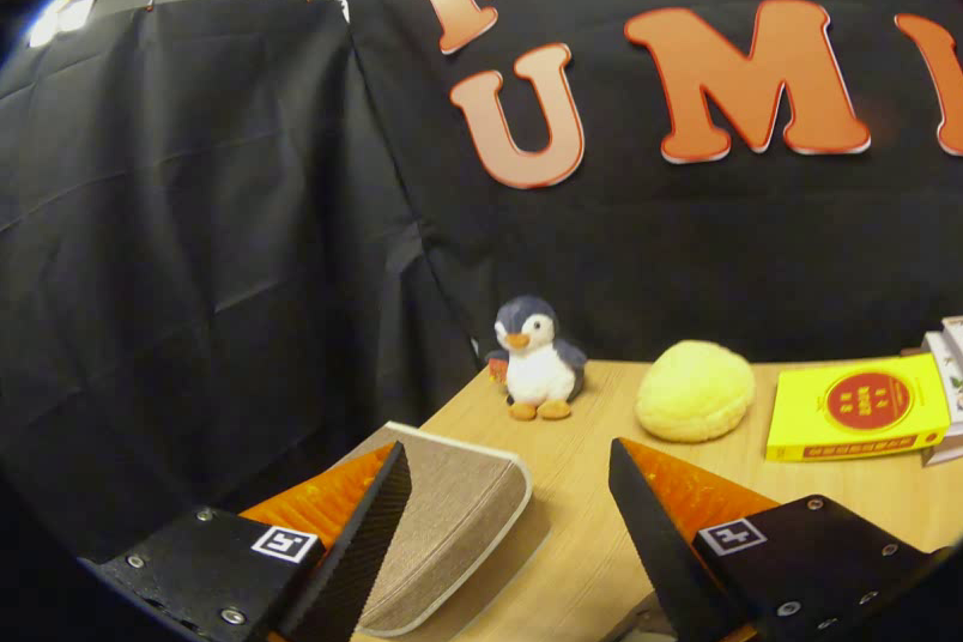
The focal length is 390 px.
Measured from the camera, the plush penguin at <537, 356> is 62 centimeters away.
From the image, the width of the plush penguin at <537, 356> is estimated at 12 centimeters.
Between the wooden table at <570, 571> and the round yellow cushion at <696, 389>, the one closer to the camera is the wooden table.
